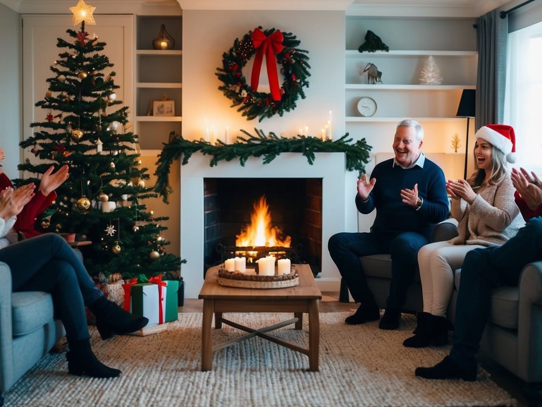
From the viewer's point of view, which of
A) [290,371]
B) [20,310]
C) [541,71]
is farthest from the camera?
[541,71]

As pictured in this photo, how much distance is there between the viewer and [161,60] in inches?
214

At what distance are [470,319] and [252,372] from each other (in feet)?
3.38

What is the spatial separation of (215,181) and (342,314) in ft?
6.01

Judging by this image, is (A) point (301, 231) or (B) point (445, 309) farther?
(A) point (301, 231)

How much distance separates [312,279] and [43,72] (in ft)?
10.9

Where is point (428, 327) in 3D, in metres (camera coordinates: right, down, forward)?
(0.85, 0.67, 3.33)

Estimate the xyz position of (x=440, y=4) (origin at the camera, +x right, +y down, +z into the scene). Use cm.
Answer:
(145, -170, 519)

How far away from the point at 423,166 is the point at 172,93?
2509mm

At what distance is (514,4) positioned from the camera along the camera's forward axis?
4.76m

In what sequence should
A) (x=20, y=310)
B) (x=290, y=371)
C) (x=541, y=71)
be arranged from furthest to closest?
(x=541, y=71)
(x=290, y=371)
(x=20, y=310)

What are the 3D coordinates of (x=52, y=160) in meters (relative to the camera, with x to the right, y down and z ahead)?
(-1.46, -0.29, 4.05)

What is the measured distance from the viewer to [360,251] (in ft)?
12.7

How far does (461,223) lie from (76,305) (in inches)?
82.9

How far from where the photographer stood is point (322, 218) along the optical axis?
506 centimetres

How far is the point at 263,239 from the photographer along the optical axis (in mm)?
5385

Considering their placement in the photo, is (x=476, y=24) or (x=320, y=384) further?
(x=476, y=24)

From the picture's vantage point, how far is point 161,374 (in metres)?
2.87

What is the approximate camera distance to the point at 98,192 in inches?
157

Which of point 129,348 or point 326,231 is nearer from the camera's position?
point 129,348

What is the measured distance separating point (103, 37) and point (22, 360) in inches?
134

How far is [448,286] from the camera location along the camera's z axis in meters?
3.19

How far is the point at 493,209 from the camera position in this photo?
322cm
